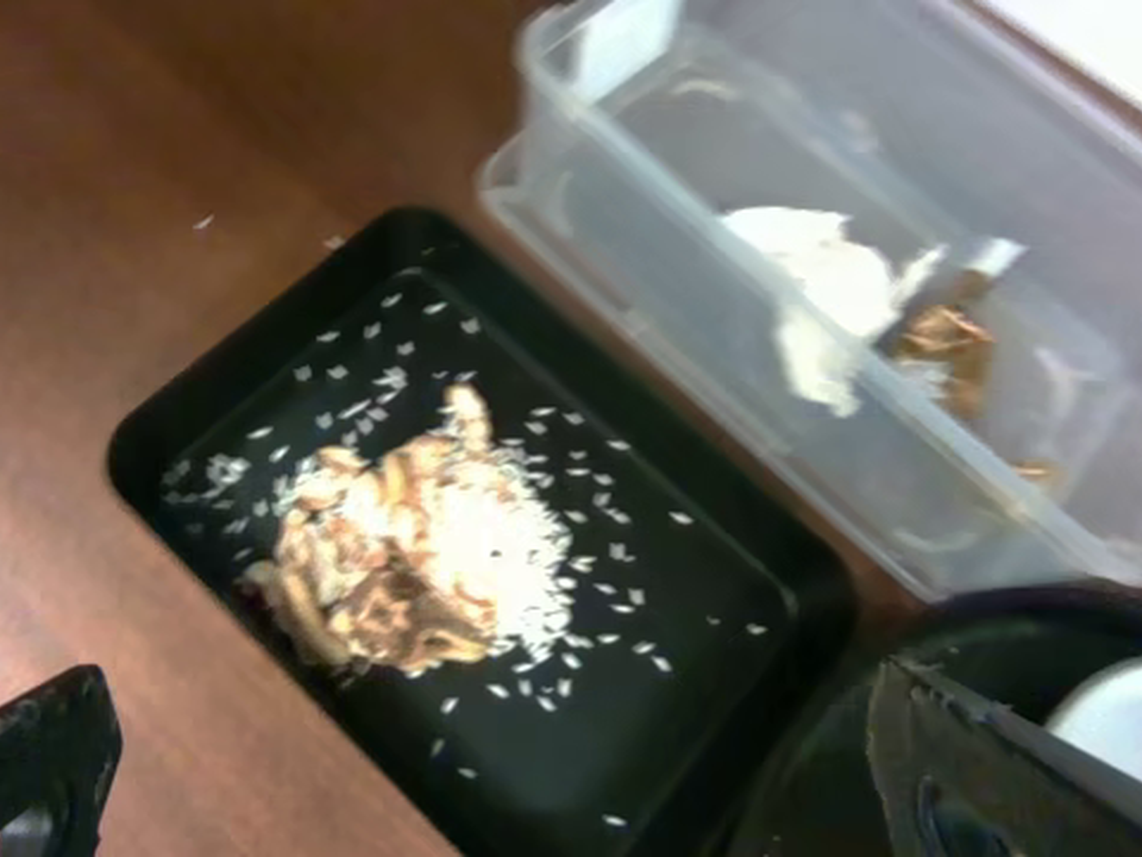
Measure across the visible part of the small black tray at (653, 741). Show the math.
Physical size ≈ 28.4 cm
Opposite edges: (259, 314), (739, 794)
Apparent size = √((739 − 259)² + (794 − 314)²) = 679 px
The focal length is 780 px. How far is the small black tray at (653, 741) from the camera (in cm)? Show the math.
Depth = focal length × physical size ÷ apparent size = 780 × 28.4 ÷ 679 = 32.6 cm
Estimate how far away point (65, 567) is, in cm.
32.4
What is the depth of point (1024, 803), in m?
0.068
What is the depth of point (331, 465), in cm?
35.0
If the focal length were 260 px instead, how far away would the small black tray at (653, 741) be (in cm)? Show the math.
Depth = focal length × physical size ÷ apparent size = 260 × 28.4 ÷ 679 = 10.9 cm
